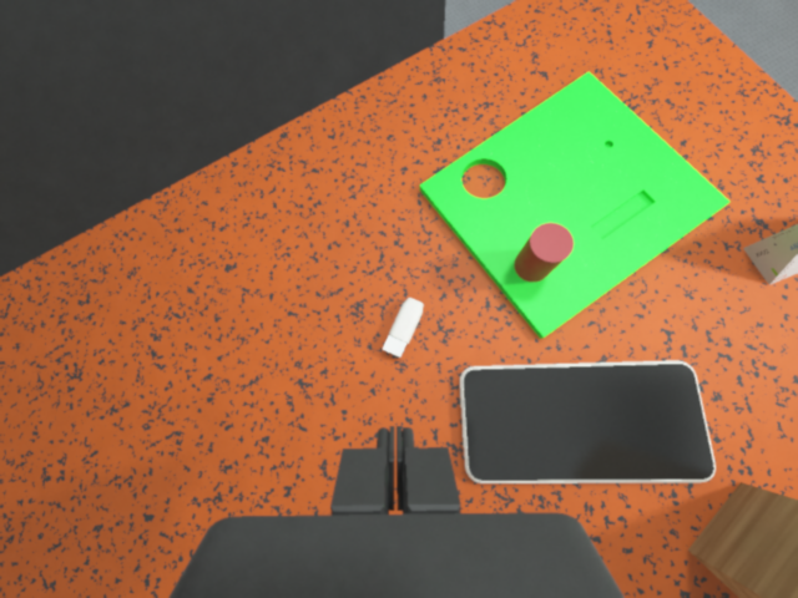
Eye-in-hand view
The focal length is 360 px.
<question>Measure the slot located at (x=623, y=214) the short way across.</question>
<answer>About 13 millimeters.</answer>
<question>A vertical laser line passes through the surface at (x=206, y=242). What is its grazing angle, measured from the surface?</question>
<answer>About 90°.</answer>
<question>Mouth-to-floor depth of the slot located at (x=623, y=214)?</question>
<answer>About 4 millimeters.</answer>
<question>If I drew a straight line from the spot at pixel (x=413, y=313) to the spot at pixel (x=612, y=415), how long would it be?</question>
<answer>About 149 millimeters.</answer>
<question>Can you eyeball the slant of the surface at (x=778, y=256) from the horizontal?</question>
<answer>About 90°.</answer>
